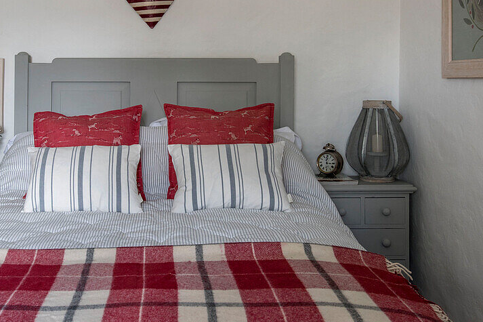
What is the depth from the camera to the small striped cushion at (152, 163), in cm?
240.2
